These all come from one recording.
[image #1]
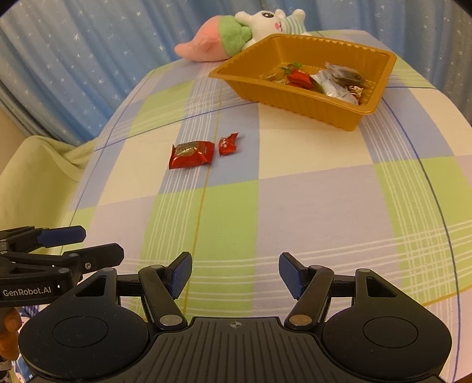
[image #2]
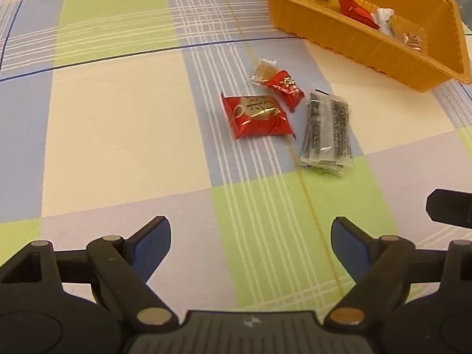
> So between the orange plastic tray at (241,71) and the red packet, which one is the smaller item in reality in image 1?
The red packet.
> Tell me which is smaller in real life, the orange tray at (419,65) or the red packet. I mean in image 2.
The red packet.
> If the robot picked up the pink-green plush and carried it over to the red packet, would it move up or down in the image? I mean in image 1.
Down.
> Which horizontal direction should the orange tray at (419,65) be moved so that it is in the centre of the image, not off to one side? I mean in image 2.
Left.
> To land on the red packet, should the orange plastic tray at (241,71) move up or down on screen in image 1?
Down.
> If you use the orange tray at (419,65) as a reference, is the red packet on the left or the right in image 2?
Left.
